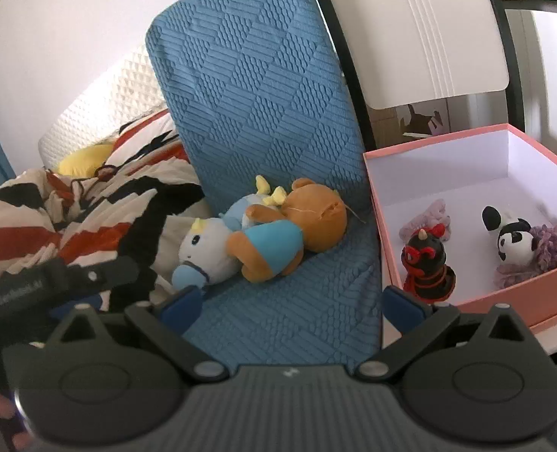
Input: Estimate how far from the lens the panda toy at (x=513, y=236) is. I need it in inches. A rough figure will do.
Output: approximately 10in
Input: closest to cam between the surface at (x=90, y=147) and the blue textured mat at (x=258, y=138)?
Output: the blue textured mat at (x=258, y=138)
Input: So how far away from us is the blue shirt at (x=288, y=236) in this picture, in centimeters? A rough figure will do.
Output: approximately 43cm
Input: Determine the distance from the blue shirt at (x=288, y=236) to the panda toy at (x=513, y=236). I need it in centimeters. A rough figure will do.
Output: approximately 32cm
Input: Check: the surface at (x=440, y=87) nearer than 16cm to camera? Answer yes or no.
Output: no
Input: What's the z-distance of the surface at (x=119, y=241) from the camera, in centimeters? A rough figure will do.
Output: approximately 45cm
